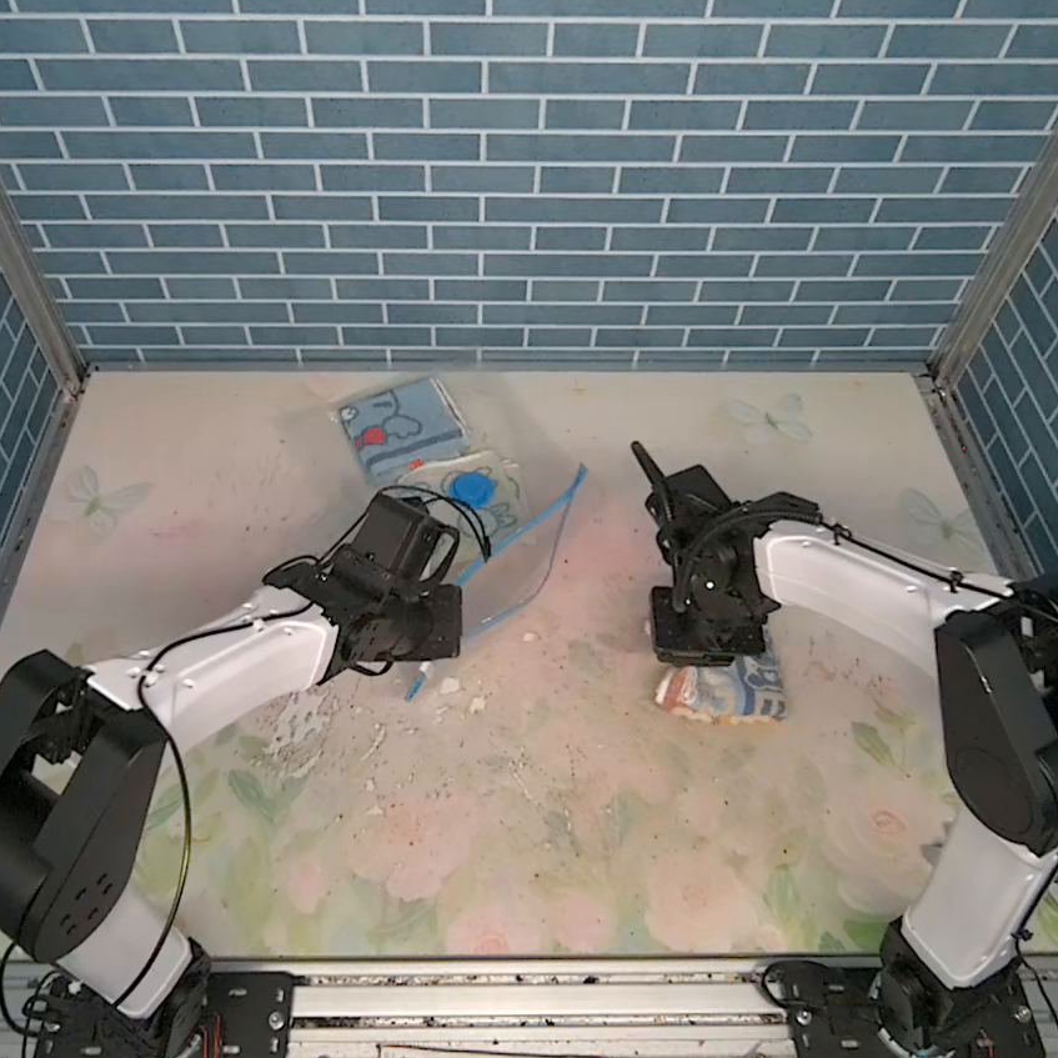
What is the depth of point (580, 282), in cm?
116.9
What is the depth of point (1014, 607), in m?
0.530
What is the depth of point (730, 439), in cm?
117.6
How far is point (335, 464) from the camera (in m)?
1.128
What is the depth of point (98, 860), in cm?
45.3
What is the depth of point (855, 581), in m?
0.599
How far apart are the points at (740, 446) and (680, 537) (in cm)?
40.9
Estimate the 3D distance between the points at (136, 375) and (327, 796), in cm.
66.3
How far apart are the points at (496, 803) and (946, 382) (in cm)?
86.3
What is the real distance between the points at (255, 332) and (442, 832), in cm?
68.9
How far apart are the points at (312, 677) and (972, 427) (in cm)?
100.8
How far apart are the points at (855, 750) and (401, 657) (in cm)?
46.7
